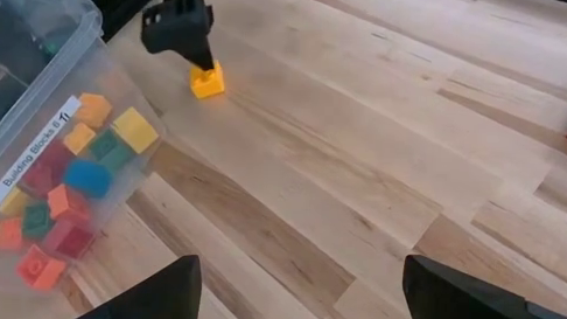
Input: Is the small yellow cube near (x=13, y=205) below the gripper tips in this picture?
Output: Nope.
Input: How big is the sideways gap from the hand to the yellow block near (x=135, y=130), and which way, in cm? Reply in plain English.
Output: I need to move sideways to line up with the yellow block near (x=135, y=130), and the move is 14.3 cm to the left.
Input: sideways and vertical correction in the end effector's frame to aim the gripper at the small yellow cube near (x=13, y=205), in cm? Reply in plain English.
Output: Aligning the claw with the small yellow cube near (x=13, y=205) in the end effector's frame takes 21.0 cm to the left and 4.7 cm down.
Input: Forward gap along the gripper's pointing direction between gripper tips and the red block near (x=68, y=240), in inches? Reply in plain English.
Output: The axial distance from the jaws to the red block near (x=68, y=240) is 8.9 in.
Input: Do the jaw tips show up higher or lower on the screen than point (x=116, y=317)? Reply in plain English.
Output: The jaw tips are higher in the picture.
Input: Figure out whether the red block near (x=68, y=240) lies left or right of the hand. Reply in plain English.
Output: Relative to my fingers, the red block near (x=68, y=240) is on my left.
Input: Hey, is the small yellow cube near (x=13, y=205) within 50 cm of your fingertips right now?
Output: yep
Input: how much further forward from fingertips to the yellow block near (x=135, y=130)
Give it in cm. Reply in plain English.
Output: Along the tool axis, the yellow block near (x=135, y=130) sits beyond the tool tip by 27.8 cm.
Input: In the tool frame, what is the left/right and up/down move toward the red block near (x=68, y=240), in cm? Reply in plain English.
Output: Aligning the claw with the red block near (x=68, y=240) in the tool frame takes 20.2 cm to the left and 10.1 cm down.
